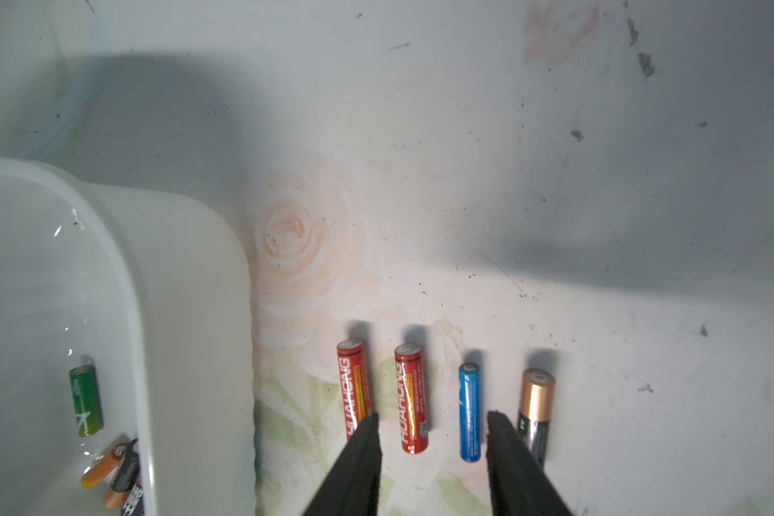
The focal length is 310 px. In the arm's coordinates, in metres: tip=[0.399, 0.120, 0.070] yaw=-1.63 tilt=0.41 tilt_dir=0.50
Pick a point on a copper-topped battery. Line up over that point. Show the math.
Copper-topped battery: at (538, 383)
Going straight down, the gripper lands at: (450, 344)
Gap right in the picture: about 0.040 m
Gap up in the picture: about -0.009 m
Picture right, in the arm's axes = (cos(yaw), sin(yaw)) = (cos(-1.63), sin(-1.63)) = (-0.059, -0.998)
Picture up, in the arm's axes = (-sin(yaw), cos(yaw)) = (0.998, -0.059)
Move = gap right * picture right + gap up * picture up = 0.040 * (-0.059, -0.998) + (-0.009) * (0.998, -0.059) = (-0.011, -0.039) m
New position = tip + move = (0.399, 0.120) + (-0.011, -0.039) = (0.388, 0.081) m
Length of the move = sqrt((-0.011)^2 + (-0.039)^2) = 0.041 m
Already lined up (within 0.02 m)? 0.041 >= 0.02, so no
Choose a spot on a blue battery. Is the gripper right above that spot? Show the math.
Blue battery: at (468, 372)
Going straight down, the gripper lands at: (450, 344)
Gap right in the picture: about 0.010 m
Gap up in the picture: about -0.008 m
Picture right, in the arm's axes = (cos(yaw), sin(yaw)) = (cos(-1.63), sin(-1.63)) = (-0.059, -0.998)
Picture up, in the arm's axes = (-sin(yaw), cos(yaw)) = (0.998, -0.059)
Move = gap right * picture right + gap up * picture up = 0.010 * (-0.059, -0.998) + (-0.008) * (0.998, -0.059) = (-0.009, -0.010) m
New position = tip + move = (0.399, 0.120) + (-0.009, -0.010) = (0.390, 0.110) m
Length of the move = sqrt((-0.009)^2 + (-0.010)^2) = 0.013 m
Lined up (within 0.02 m)? 0.013 < 0.02, so yes
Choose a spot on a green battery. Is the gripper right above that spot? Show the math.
Green battery: at (84, 383)
Going straight down, the gripper lands at: (450, 344)
Gap right in the picture: about -0.235 m
Gap up in the picture: about -0.045 m
Picture right, in the arm's axes = (cos(yaw), sin(yaw)) = (cos(-1.63), sin(-1.63)) = (-0.059, -0.998)
Picture up, in the arm's axes = (-sin(yaw), cos(yaw)) = (0.998, -0.059)
Move = gap right * picture right + gap up * picture up = -0.235 * (-0.059, -0.998) + (-0.045) * (0.998, -0.059) = (-0.031, 0.237) m
New position = tip + move = (0.399, 0.120) + (-0.031, 0.237) = (0.368, 0.357) m
Length of the move = sqrt((-0.031)^2 + 0.237^2) = 0.239 m
Lined up (within 0.02 m)? 0.239 >= 0.02, so no
